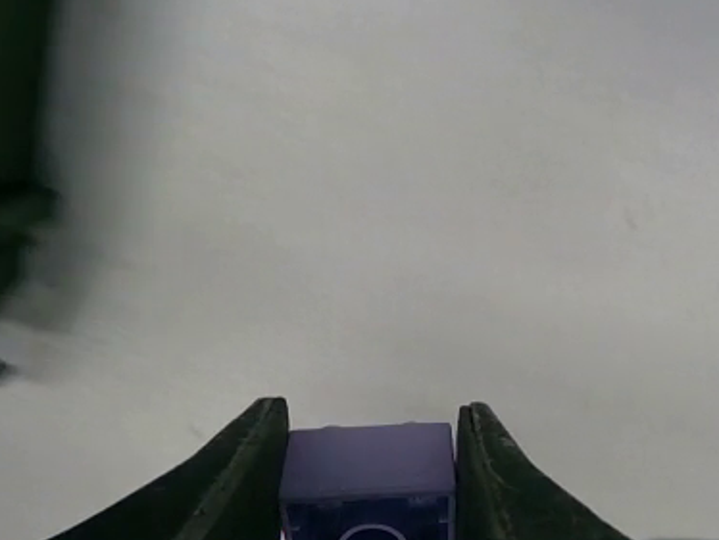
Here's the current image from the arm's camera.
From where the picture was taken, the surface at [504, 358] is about 0.26 meters away.
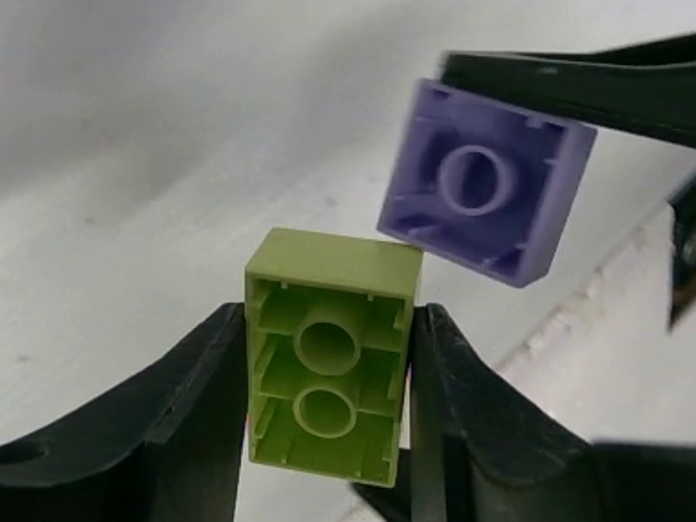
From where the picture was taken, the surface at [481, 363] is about 0.11 meters away.
